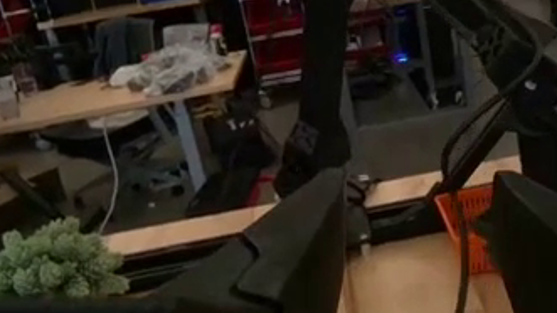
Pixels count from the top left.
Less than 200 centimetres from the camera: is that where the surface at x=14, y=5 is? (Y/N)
N
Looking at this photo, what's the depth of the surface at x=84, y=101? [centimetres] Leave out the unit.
244.3
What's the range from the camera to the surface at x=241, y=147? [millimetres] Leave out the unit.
3183
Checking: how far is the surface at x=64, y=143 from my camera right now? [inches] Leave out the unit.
125.8
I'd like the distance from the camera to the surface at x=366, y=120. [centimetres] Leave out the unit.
326.4
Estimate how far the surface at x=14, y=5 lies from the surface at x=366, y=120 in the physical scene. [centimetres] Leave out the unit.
276.7
